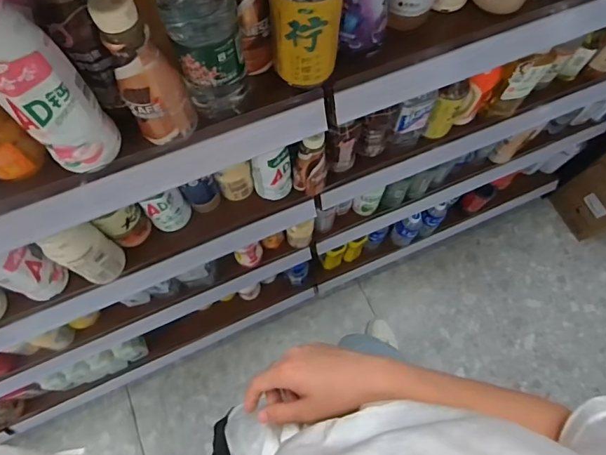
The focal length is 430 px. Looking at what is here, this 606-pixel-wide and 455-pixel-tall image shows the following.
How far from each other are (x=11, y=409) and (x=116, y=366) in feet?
0.965

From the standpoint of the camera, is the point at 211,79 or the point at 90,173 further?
the point at 90,173

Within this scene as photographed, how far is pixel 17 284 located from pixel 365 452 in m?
0.545

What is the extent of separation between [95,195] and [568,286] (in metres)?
1.543

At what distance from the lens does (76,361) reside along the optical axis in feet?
3.646

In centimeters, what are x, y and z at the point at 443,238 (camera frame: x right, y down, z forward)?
(51.1, 3.4, 157.2)

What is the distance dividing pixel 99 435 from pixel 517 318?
56.29 inches

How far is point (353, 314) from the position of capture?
4.925 feet

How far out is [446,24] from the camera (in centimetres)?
53.0

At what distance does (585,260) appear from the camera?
1.564 meters

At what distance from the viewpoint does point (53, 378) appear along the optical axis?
1.127m

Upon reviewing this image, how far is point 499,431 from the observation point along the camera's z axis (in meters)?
0.292

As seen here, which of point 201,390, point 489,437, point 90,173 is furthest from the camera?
point 201,390

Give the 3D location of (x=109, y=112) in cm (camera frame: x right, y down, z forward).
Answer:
(-19.6, -11.7, 42.5)

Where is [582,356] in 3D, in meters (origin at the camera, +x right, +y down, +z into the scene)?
(0.904, 0.410, 1.435)

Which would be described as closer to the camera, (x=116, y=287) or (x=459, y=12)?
(x=459, y=12)

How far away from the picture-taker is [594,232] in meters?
1.511

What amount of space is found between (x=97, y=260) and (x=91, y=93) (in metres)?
0.319

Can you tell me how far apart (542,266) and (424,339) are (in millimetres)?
505

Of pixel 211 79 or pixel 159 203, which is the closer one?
pixel 211 79

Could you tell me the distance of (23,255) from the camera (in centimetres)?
59.6

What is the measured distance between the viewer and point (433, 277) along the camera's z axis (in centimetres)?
155.4

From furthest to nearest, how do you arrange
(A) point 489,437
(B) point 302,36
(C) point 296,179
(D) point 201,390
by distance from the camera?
(D) point 201,390 → (C) point 296,179 → (B) point 302,36 → (A) point 489,437
